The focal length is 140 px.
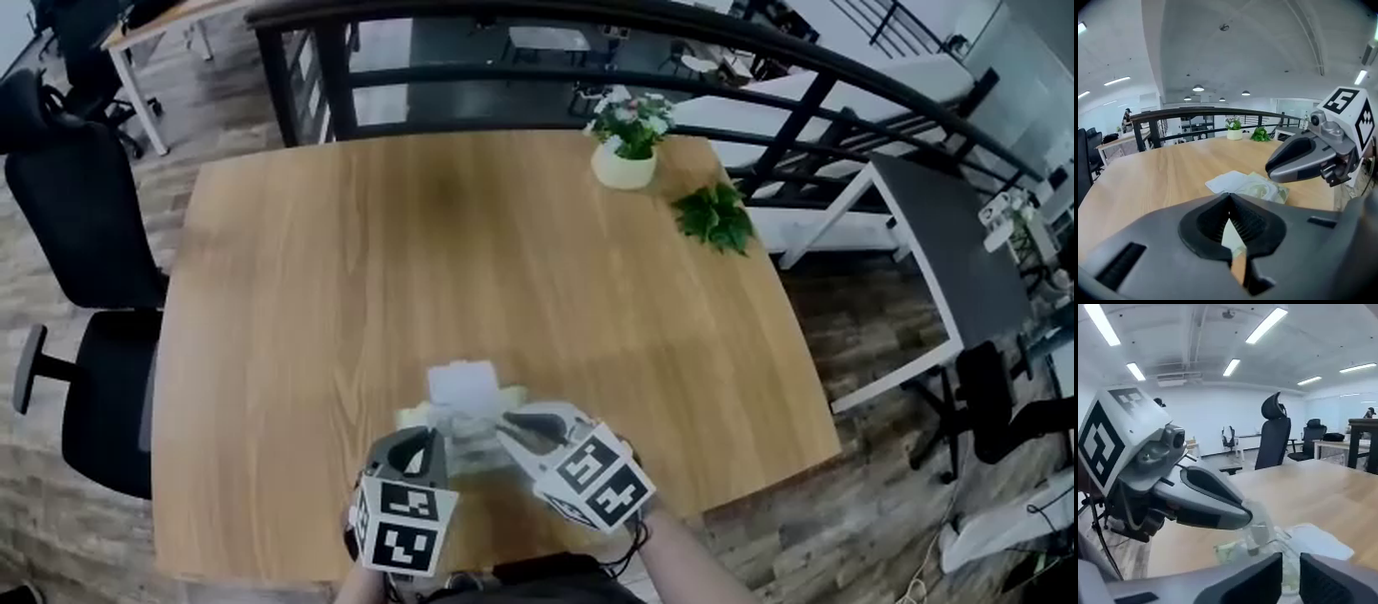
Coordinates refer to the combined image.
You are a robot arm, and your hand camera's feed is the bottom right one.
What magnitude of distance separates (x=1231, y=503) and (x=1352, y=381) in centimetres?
608.9

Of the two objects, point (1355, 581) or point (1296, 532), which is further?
point (1296, 532)

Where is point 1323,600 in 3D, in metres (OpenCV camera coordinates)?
(0.045, 0.084, 0.044)

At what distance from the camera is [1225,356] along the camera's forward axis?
4919 mm

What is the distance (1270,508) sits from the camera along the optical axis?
335 millimetres

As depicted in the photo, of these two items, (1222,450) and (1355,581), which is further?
(1222,450)

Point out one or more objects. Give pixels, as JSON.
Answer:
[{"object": "wet wipe", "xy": [1291, 587]}]

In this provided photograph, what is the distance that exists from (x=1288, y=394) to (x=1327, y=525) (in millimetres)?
6652

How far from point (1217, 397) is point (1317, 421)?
450.6cm

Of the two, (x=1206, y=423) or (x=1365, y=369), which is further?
(x=1206, y=423)

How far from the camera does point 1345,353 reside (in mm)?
3211

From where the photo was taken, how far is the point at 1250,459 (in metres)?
4.88

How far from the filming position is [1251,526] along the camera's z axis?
15.4cm

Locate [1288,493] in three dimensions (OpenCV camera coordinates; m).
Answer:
(0.176, 0.118, 0.395)

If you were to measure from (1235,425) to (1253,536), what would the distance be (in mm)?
6230

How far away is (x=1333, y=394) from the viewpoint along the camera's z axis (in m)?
4.43

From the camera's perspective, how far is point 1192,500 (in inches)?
5.43

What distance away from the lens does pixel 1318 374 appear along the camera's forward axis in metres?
4.75
